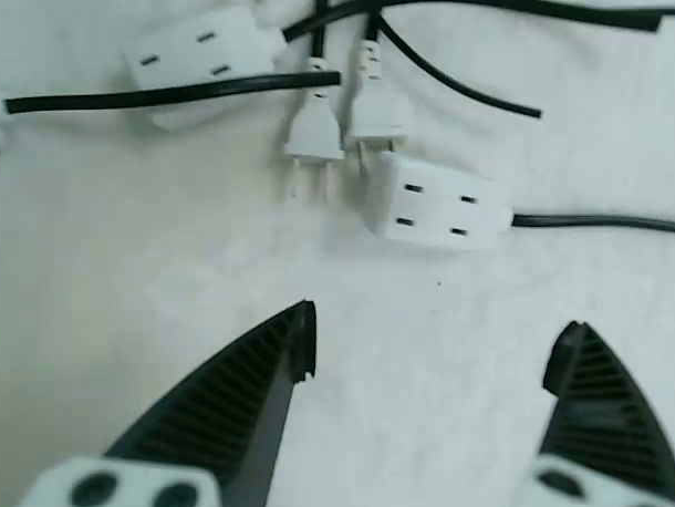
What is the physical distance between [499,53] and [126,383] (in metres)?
0.202

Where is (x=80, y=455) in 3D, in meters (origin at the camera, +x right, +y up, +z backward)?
(-0.106, -0.084, -0.209)

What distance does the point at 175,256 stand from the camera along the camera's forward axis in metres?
0.204

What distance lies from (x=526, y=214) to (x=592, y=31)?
0.253ft

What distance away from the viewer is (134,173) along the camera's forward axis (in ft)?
0.659

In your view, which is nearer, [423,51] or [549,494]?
[549,494]

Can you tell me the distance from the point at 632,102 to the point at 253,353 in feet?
0.612

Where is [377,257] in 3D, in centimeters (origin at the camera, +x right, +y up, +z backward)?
(1.7, -0.2, -20.5)

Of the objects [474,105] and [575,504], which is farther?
[474,105]

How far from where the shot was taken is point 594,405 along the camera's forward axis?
93mm

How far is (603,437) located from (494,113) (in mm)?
147

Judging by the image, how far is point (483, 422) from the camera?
0.212m

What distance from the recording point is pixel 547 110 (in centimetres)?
20.2

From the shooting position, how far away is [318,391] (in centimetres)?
20.9

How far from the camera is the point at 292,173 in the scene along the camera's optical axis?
7.93 inches

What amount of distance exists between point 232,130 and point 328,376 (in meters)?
0.108

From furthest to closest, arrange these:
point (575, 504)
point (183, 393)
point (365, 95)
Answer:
point (365, 95), point (183, 393), point (575, 504)

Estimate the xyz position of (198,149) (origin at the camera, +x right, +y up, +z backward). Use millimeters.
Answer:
(-55, 41, -200)

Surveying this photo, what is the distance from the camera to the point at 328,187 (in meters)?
0.202

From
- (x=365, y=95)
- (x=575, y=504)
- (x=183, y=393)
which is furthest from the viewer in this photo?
(x=365, y=95)

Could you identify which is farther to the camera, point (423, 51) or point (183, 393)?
point (423, 51)

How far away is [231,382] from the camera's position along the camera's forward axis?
10.1cm

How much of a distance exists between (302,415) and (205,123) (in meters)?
0.126
